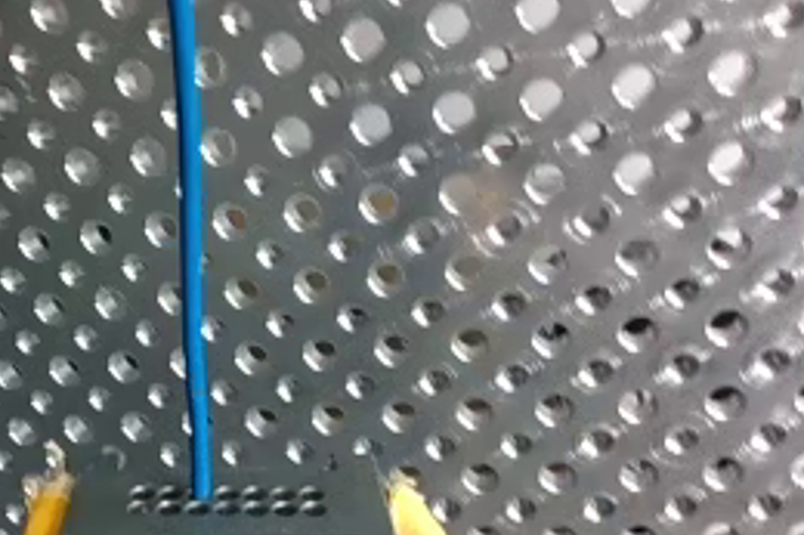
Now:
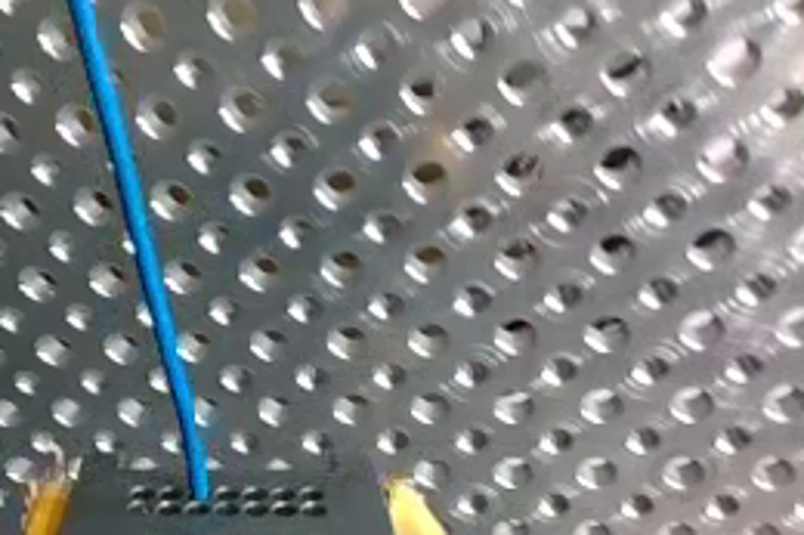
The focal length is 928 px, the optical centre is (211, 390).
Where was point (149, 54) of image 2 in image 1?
[319, 307]
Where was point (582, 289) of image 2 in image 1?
[700, 503]
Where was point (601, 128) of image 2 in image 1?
[710, 372]
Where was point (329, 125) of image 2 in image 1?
[471, 364]
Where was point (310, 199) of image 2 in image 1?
[454, 422]
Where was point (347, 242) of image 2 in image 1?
[487, 458]
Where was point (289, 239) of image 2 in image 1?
[434, 453]
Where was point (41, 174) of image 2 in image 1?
[220, 396]
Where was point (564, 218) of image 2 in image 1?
[680, 443]
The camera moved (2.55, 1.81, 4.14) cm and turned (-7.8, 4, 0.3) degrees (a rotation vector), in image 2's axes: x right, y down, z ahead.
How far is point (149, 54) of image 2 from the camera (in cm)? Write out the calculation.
Same point in image 1: (319, 307)
Lens distortion: small
Without the rotation = (319, 307) rotated by (7.8, -4, -0.3) degrees = (255, 178)
Shift in y = 178 - 54 = 124 px
Pixels from centre = 178 - 390 = -212 px
Depth = (focal length * move down - pixels from centre * move ahead) / shift = (928 * 1.81 - (-212) * 4.14) / 124 = (1679.68 - (-877.68)) / 124 = 2557.36 / 124 = 20.6 cm
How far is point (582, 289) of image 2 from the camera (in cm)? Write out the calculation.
Same point in image 1: (700, 503)
Lens distortion: small
Without the rotation = (700, 503) rotated by (7.8, -4, -0.3) degrees = (617, 372)
Shift in y = 372 - 289 = 83 px
Pixels from centre = 372 - 390 = -18 px
Depth = (focal length * move down - pixels from centre * move ahead) / shift = (928 * 1.81 - (-18) * 4.14) / 83 = (1679.68 - (-74.52)) / 83 = 1754.2 / 83 = 21.1 cm
